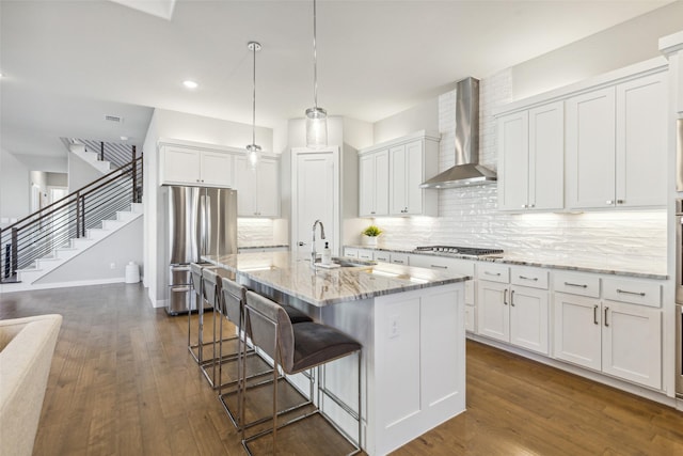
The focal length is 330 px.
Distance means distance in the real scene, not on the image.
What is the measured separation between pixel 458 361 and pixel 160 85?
15.3 ft

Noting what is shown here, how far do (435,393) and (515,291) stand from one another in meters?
1.53

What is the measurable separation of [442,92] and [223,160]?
3492 millimetres

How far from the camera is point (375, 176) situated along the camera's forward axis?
5277mm

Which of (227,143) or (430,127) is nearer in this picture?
(430,127)

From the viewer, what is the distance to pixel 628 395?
245 cm

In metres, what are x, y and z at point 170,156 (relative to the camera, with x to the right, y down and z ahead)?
(-2.54, -1.06, 4.88)

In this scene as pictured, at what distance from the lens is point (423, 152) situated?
14.9 feet

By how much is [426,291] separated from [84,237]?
8.19 meters

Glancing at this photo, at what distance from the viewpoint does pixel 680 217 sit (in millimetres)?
2205

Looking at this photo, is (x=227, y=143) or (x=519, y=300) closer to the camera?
(x=519, y=300)

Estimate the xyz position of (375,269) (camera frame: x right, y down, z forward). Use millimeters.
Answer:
(258, 319, 2525)

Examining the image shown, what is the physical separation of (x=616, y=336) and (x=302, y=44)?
3762mm

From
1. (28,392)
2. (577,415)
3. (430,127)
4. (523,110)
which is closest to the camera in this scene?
(28,392)

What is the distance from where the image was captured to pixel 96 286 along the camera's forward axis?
6824 mm

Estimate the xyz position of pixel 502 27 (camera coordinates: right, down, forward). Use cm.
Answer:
(148, -185, 304)

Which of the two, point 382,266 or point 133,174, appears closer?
point 382,266

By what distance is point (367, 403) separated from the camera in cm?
184

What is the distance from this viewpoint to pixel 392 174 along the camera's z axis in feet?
16.3

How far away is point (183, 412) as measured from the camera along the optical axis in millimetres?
2266

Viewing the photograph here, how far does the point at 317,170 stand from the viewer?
543 centimetres

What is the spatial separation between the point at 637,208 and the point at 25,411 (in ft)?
12.5

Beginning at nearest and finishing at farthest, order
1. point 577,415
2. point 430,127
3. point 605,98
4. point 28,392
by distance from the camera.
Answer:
point 28,392
point 577,415
point 605,98
point 430,127
